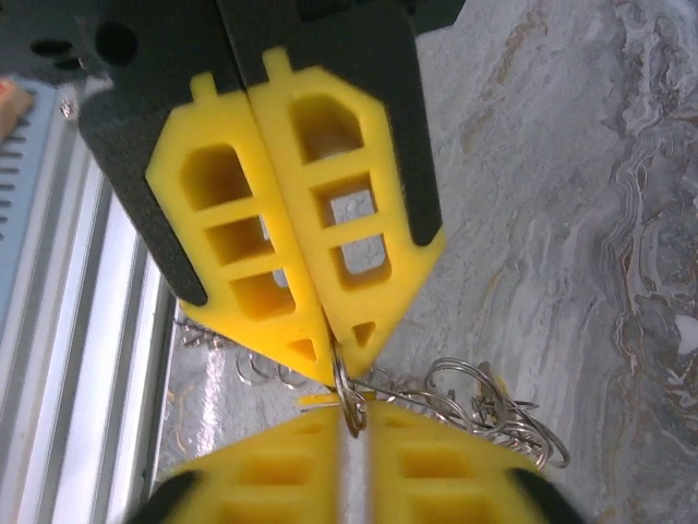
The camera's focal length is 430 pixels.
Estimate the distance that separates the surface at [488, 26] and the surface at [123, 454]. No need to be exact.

The estimated distance from the surface at [123, 454] to the surface at [488, 26] is 34 cm.

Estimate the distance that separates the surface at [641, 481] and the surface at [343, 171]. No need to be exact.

The estimated distance from the surface at [343, 171] to the surface at [641, 481] is 25 cm.

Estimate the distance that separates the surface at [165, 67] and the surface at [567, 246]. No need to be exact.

The estimated distance from the surface at [567, 246] to the surface at [165, 67] is 24 cm.

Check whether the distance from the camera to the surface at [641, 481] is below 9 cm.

nope

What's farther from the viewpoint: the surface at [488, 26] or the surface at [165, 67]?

In terms of distance to the camera, between the surface at [488, 26] and the surface at [165, 67] the larger belongs to the surface at [488, 26].

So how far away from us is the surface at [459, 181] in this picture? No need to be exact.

In camera coordinates, the surface at [459, 181] has a depth of 26 cm.

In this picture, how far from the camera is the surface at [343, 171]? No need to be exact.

The distance between the lens and the surface at [343, 171] is 7 cm.

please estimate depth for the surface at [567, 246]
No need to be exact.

The surface at [567, 246] lies at roughly 25 cm from the camera.

